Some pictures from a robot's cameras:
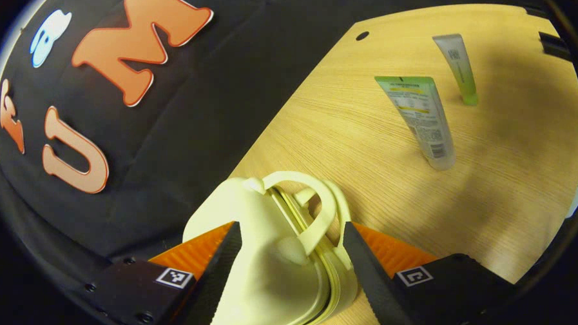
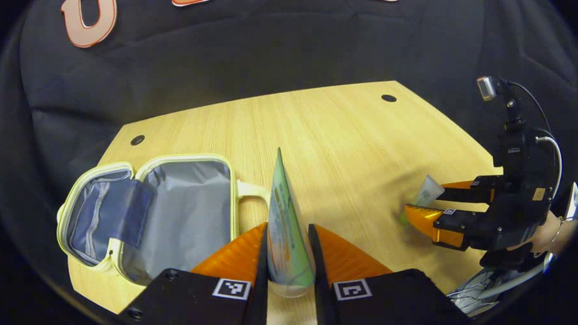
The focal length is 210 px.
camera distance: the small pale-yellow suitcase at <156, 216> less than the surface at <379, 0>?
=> Yes.
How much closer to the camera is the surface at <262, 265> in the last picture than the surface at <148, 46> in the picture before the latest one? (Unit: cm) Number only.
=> 32.6
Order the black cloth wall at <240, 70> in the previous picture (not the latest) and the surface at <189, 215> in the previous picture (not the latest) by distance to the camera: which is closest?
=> black cloth wall at <240, 70> in the previous picture (not the latest)
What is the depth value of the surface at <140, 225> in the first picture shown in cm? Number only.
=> 67.8
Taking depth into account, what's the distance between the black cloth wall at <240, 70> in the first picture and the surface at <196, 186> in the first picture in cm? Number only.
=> 51.0
